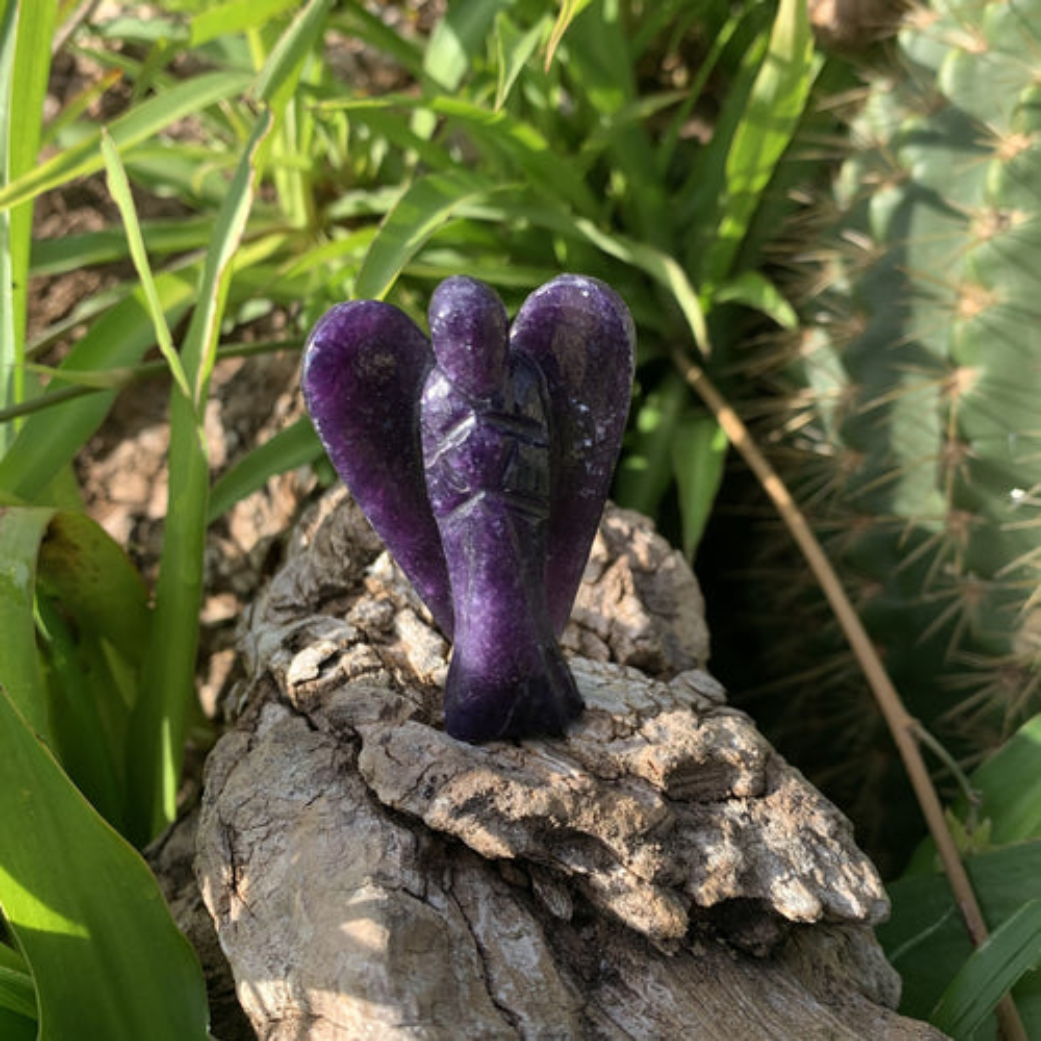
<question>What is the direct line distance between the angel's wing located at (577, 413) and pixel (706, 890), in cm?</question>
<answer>Roughly 8.0 centimetres.</answer>
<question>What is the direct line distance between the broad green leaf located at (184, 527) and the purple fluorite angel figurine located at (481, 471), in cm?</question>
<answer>Roughly 8.0 centimetres.</answer>
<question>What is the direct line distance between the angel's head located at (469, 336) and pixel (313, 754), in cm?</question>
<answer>Roughly 7.6 centimetres.</answer>
